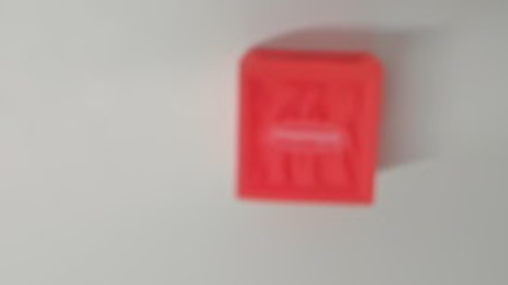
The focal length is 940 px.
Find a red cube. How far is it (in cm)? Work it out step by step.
Location: (308, 102)
Edge pixels: (239, 124), (378, 128)
Size in pixels = sqrt((378 - 239)**2 + (128 - 124)**2) = 139 px
Physical size ~ 5.3 cm
Distance = focal length * physical size / size in pixels = 940 * 5.3 / 139 = 35.8 cm
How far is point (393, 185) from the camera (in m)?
0.41
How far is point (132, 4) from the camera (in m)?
0.40
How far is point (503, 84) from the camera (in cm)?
40.1
